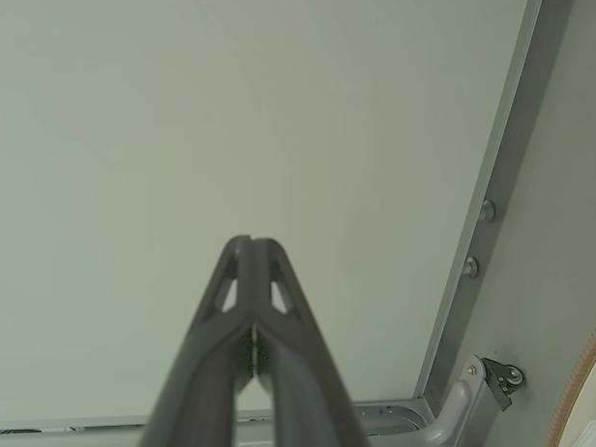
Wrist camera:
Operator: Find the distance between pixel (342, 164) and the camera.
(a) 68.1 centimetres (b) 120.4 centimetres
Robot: a
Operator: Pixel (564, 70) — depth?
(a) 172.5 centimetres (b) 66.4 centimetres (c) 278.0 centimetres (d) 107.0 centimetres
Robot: b
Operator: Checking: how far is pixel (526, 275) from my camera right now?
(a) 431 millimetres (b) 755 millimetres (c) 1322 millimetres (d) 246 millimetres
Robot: b
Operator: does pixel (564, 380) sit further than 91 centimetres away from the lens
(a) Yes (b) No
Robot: b
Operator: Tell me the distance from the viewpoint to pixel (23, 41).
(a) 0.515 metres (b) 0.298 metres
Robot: a
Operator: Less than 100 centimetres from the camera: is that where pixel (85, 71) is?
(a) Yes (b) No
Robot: a
